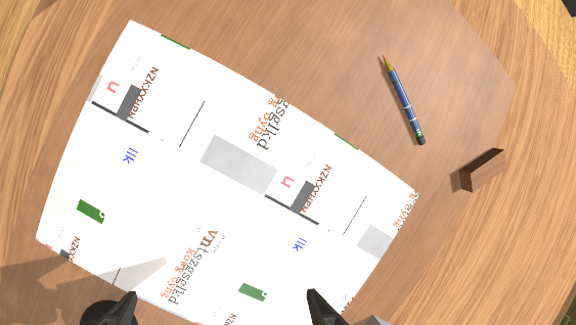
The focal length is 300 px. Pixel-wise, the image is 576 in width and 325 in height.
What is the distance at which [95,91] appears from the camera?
0.194m

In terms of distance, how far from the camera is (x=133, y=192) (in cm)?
21.2

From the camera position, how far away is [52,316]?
0.204 m

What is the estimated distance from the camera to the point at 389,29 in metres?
0.246

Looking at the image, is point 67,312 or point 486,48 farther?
point 486,48

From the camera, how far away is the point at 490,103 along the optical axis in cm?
28.7

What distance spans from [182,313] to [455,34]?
0.384m

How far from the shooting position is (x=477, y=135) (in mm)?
287

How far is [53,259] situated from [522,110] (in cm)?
54.5

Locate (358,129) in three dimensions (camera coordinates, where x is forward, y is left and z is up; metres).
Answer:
(0.250, -0.060, 0.028)

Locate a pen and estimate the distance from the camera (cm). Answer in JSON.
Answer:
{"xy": [405, 102], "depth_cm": 25.1}

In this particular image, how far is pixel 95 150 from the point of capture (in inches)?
7.89

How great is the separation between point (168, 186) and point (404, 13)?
26.1cm

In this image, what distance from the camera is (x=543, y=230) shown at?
14.08 inches

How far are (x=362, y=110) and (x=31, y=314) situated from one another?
382 mm

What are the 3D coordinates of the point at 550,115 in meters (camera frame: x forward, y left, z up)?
(0.327, -0.394, 0.075)

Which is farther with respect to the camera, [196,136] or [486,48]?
[486,48]
